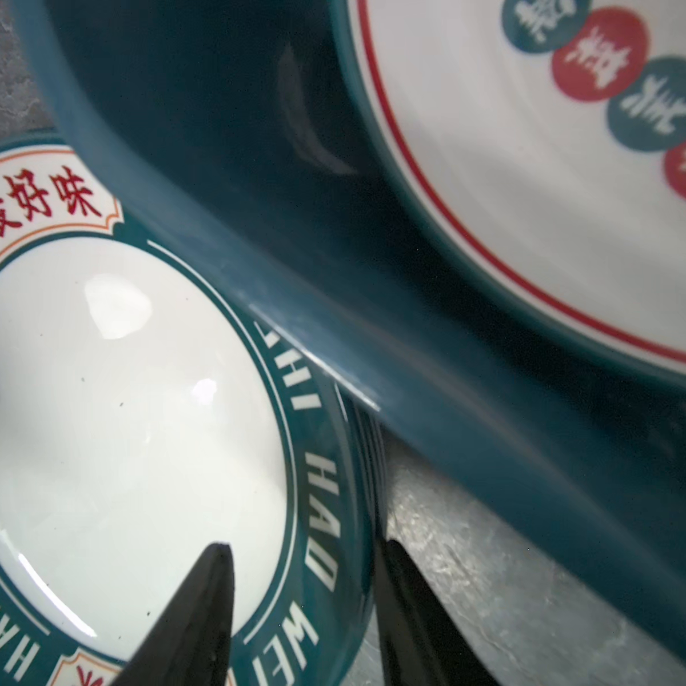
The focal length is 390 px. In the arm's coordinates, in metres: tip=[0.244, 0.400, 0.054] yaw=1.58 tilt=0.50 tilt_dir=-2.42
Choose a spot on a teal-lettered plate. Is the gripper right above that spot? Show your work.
Teal-lettered plate: at (143, 430)
Spot straight below the gripper: (312, 527)
Gap right in the picture ~ -0.063 m
Gap up in the picture ~ 0.018 m
Picture right, in the arm's axes = (cos(yaw), sin(yaw)) = (cos(1.58), sin(1.58)) = (-0.009, 1.000)
Picture up, in the arm's axes = (-sin(yaw), cos(yaw)) = (-1.000, -0.009)
Move = gap right * picture right + gap up * picture up = -0.063 * (-0.009, 1.000) + 0.018 * (-1.000, -0.009) = (-0.017, -0.063) m
New position = tip + move = (0.244, 0.400) + (-0.017, -0.063) = (0.227, 0.337) m
Length of the move = sqrt((-0.017)**2 + (-0.063)**2) = 0.065 m
Lined up (within 0.02 m)? 0.065 >= 0.02, so no
